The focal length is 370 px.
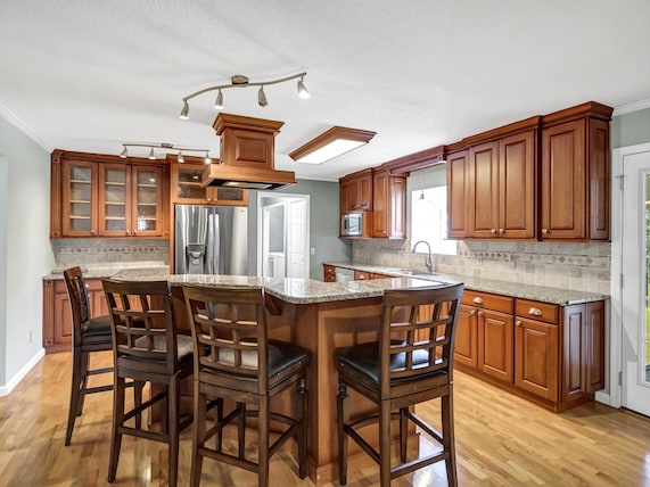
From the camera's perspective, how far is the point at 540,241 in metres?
3.34

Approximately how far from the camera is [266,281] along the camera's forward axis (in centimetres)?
249

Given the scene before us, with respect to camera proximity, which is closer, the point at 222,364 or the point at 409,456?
the point at 222,364

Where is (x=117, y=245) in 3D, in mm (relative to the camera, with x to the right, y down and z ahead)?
(-2765, 24, 5017)

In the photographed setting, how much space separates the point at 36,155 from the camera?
154 inches

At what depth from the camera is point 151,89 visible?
2.61m

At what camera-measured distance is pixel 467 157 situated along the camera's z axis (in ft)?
12.7

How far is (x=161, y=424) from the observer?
98.2 inches

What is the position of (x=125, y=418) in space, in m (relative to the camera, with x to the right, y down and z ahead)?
(-1.07, 0.94, 2.01)

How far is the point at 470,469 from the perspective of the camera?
83.8 inches

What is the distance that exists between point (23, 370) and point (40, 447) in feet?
5.12

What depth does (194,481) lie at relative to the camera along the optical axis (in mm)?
1786

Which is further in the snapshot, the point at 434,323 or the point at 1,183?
the point at 1,183

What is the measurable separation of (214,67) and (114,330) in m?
1.62

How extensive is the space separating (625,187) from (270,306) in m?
2.83

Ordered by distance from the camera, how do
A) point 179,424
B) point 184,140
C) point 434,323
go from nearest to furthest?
point 434,323 < point 179,424 < point 184,140

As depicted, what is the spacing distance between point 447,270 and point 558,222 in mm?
1629

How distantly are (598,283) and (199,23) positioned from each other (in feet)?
11.2

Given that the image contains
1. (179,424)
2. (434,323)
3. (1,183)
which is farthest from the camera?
(1,183)

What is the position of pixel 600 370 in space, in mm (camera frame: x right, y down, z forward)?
(2200, 1014, 2984)

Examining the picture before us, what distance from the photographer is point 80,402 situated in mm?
2629

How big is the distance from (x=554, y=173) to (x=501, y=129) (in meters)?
0.66

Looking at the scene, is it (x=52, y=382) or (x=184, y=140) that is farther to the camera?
(x=184, y=140)
